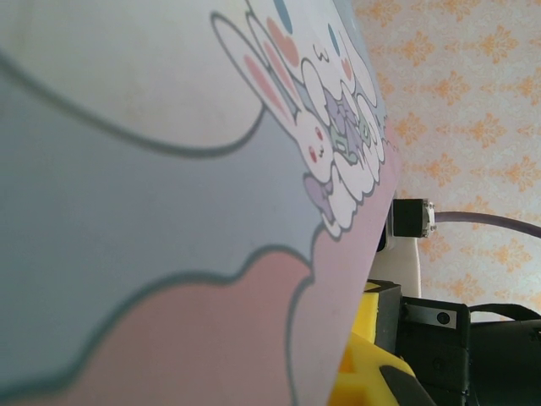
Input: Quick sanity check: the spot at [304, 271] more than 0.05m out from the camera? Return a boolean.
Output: true
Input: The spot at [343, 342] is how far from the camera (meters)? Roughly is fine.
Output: roughly 0.07m
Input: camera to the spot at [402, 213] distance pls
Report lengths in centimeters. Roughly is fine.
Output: roughly 19cm
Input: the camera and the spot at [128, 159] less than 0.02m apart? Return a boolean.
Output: false
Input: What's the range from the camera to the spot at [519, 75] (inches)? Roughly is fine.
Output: roughly 21in
